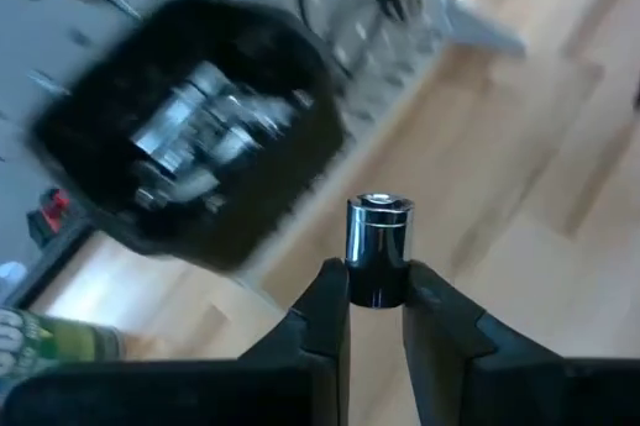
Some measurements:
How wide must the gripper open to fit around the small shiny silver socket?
0.013 m

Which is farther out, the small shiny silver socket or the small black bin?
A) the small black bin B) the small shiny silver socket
A) the small black bin

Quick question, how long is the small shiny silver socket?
0.026 m

